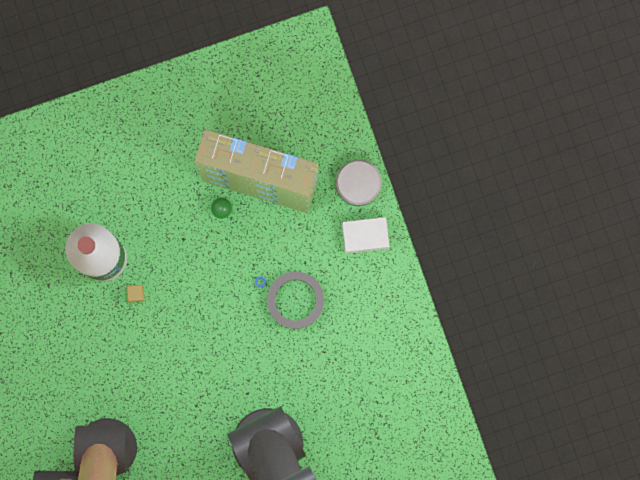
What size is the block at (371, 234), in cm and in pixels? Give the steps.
Physical span ≈ 7.9 cm
Endpoints: (344, 237), (387, 233)
Apparent span = √((387 − 344)² + (237 − 233)²) = 43 px
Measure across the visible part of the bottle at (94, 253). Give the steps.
Physical span ≈ 8.5 cm
Endpoints: (80, 271), (112, 234)
Apparent span = √((112 − 80)² + (271 − 234)²) = 49 px
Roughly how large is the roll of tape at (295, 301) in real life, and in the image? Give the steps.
Physical span ≈ 10.6 cm
Endpoints: (295, 271), (295, 328)
Apparent span = 328 − 271 = 57 px
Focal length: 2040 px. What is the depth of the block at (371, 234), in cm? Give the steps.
Distance = focal length × physical span ÷ apparent span = 2040 × 7.9 ÷ 43 = 374.8 cm
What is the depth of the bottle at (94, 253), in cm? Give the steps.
Distance = focal length × physical span ÷ apparent span = 2040 × 8.5 ÷ 49 = 353.9 cm
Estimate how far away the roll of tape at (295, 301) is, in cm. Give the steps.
Distance = focal length × physical span ÷ apparent span = 2040 × 10.6 ÷ 57 = 379.4 cm
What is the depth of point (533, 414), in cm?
466.3
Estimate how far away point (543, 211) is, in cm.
470.2
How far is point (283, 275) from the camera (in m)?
3.79
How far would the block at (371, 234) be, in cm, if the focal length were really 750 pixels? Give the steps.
Distance = focal length × physical span ÷ apparent span = 750 × 7.9 ÷ 43 = 137.8 cm
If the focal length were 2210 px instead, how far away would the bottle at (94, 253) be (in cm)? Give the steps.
Distance = focal length × physical span ÷ apparent span = 2210 × 8.5 ÷ 49 = 383.4 cm
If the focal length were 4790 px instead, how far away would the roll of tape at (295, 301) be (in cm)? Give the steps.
Distance = focal length × physical span ÷ apparent span = 4790 × 10.6 ÷ 57 = 890.8 cm
